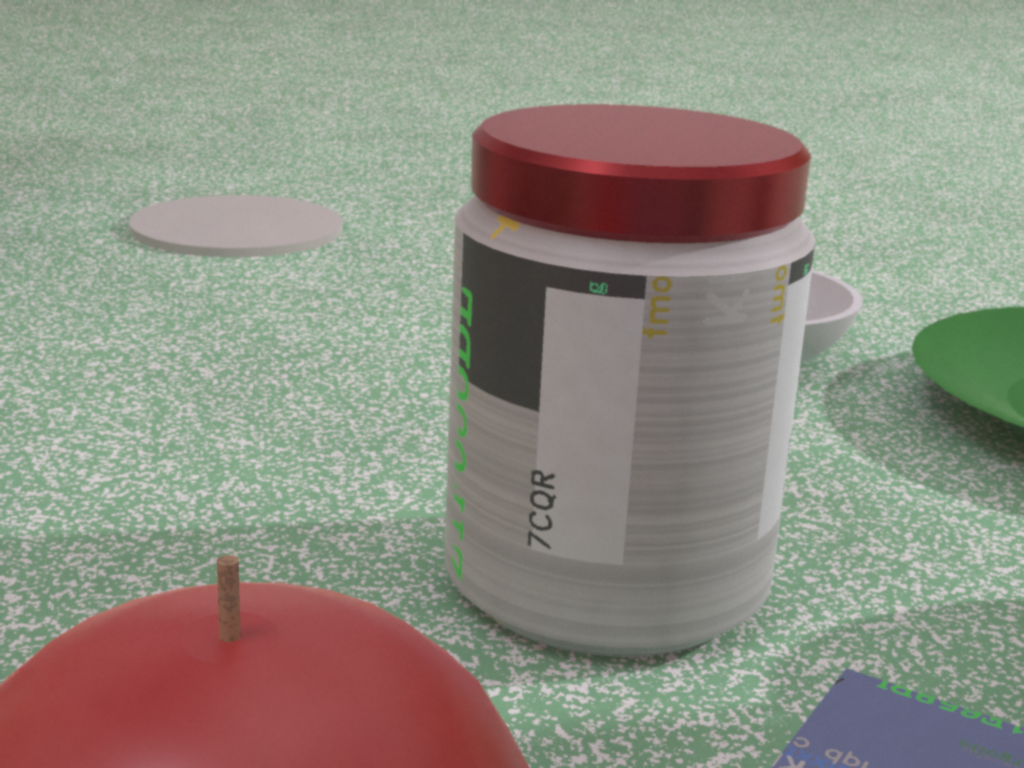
What is the distance between the camera and the jar seen at (624, 372)? About 0.271 metres.
Along the viewing direction, how far away is the spot at pixel (78, 629)? About 0.175 metres.
closer one? the coaster seen at (235, 226) / the spot at pixel (733, 486) The spot at pixel (733, 486).
Compared with the spot at pixel (272, 387), is the spot at pixel (89, 595) closer to the camera? Yes.
The spot at pixel (652, 239) is how far from the camera? About 0.266 metres.
What's the z-distance of the spot at pixel (96, 729) from the camera? About 0.152 metres.
camera to the spot at pixel (496, 683) distance pls About 0.289 metres.
